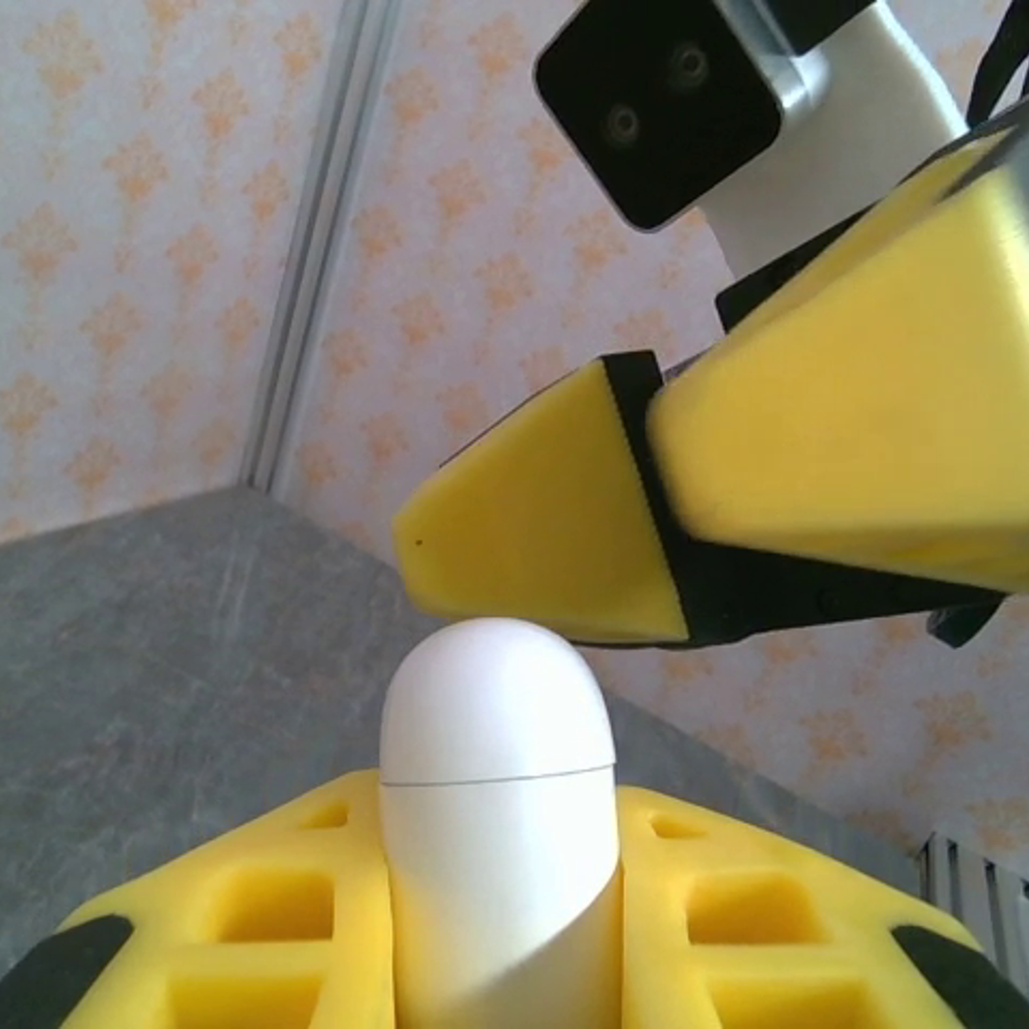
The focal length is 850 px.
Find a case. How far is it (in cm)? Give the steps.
Position in the image: (498, 824)
Opposite edges: (383, 829), (616, 821)
Size in the image = √((616 − 383)² + (829 − 821)²) = 233 px
Physical size ≈ 2.0 cm
Depth = focal length × physical size / size in the image = 850 × 2.0 / 233 = 7.3 cm
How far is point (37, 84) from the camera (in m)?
0.544
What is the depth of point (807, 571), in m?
0.162
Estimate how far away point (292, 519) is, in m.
0.831
